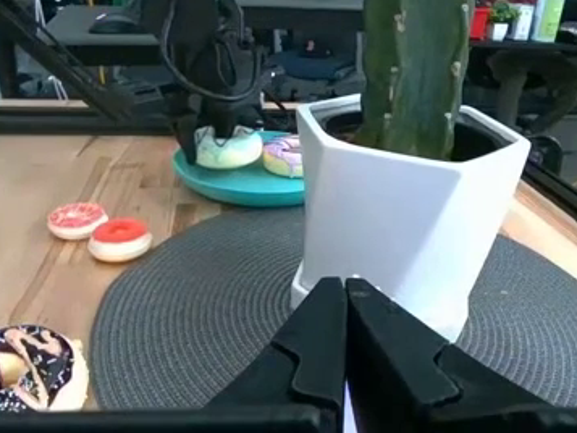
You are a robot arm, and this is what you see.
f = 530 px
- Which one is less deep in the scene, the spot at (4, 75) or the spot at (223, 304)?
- The spot at (223, 304).
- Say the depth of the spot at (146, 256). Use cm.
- 44.4 cm.
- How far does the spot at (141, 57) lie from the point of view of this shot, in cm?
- 107.5 cm.
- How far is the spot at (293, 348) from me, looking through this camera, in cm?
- 7.3 cm.
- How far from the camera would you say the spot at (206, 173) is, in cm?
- 57.0 cm.
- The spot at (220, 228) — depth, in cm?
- 49.3 cm.
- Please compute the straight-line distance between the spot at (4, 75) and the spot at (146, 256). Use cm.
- 259.9 cm.
